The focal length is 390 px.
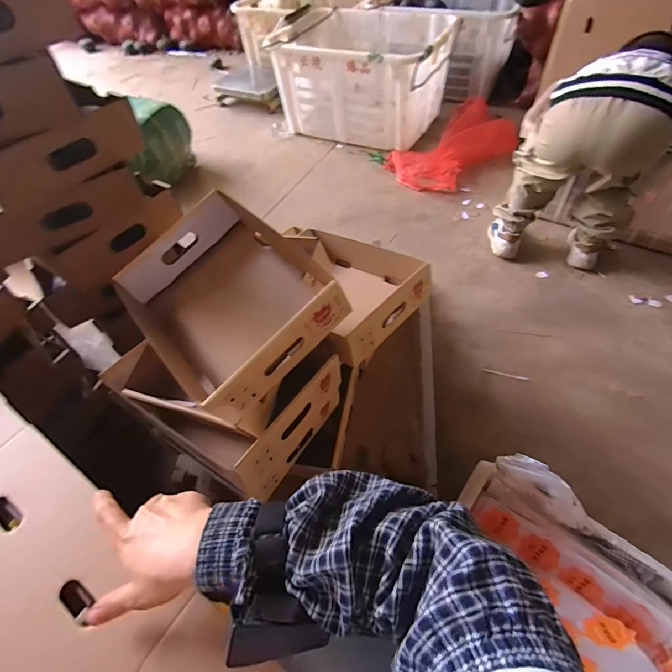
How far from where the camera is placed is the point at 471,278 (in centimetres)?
112.6

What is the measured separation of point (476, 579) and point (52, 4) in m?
0.817

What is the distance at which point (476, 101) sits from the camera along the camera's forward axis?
1629 mm

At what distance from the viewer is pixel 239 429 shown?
19.94 inches

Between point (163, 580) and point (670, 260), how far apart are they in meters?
1.461

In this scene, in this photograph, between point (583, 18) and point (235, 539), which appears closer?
point (235, 539)

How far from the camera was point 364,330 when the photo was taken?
0.617 m

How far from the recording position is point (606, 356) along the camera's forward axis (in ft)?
3.068

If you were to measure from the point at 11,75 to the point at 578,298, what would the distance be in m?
1.234

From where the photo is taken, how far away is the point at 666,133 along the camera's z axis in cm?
76.0

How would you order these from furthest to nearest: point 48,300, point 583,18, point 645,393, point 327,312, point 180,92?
point 180,92, point 583,18, point 645,393, point 48,300, point 327,312

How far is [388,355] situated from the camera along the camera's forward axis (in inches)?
33.83

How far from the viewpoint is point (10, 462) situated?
0.449 m

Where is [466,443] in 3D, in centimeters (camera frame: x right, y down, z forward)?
(31.6, 26.0, 95.2)

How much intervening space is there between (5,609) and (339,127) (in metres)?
1.710

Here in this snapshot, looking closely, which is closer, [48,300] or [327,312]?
[327,312]

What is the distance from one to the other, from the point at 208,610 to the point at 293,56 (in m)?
1.732

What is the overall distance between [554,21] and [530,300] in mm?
1198

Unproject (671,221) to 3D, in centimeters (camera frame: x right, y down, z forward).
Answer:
(89.5, -30.6, 105.1)

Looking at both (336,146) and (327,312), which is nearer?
(327,312)

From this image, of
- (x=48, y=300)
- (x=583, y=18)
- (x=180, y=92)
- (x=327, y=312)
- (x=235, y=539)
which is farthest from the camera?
(x=180, y=92)

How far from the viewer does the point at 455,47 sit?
1.532 metres

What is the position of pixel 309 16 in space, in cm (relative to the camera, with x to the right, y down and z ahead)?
(-10.7, -129.7, 160.2)
